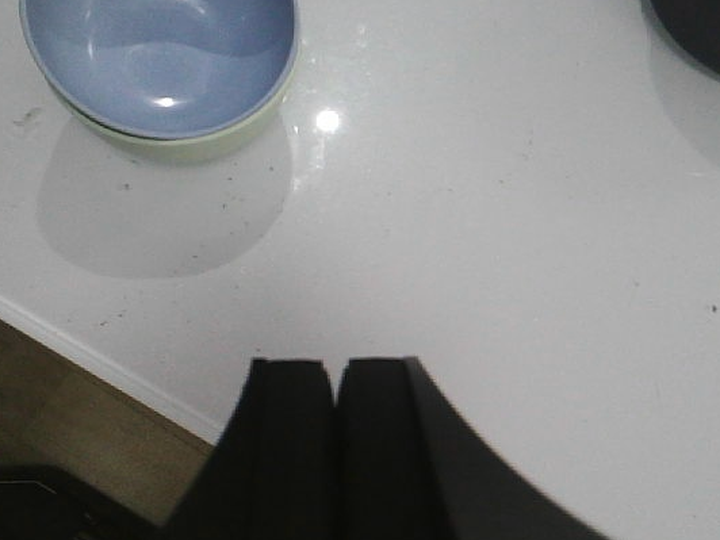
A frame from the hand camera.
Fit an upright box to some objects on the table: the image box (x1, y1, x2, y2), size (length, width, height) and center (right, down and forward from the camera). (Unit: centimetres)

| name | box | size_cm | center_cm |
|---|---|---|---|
| light green bowl | [57, 70, 294, 164] | [11.5, 3.2, 5.2] | [-9.3, -6.7, 35.2] |

